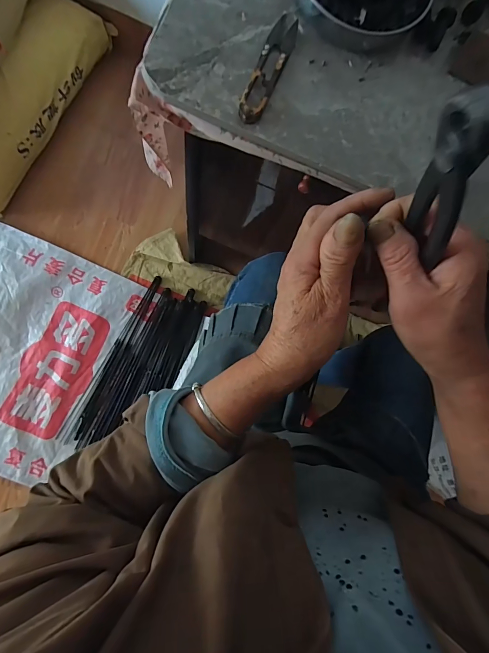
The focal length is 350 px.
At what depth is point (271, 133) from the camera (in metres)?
0.326

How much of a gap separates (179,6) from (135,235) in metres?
0.798

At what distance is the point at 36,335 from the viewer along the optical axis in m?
1.009

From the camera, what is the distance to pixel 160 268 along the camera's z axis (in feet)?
3.494

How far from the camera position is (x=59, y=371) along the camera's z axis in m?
1.000

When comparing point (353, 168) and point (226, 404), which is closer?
point (226, 404)

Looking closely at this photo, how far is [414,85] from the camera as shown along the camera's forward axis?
0.356 m

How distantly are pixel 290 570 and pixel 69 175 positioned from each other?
1196mm

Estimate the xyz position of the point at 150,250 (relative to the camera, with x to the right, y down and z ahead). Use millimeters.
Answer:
(-281, -227, 1044)

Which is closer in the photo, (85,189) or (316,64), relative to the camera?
(316,64)

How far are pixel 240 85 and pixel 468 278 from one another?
0.884 feet

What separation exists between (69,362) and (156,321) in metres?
0.270

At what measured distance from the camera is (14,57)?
88.7 cm

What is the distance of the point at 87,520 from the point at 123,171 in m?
1.089

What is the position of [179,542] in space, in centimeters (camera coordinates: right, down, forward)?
(-3.5, 11.6, 18.8)

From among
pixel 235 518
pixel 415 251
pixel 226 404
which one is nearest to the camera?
pixel 235 518

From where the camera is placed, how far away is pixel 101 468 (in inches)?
9.67

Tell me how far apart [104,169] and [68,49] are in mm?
309

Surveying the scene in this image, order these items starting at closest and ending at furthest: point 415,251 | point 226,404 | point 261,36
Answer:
point 415,251, point 226,404, point 261,36

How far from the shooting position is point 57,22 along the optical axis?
0.954m

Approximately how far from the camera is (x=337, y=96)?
0.341 metres

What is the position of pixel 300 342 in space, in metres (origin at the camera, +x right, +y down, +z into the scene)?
(0.038, 0.010, 0.235)

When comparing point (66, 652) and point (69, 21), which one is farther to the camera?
point (69, 21)
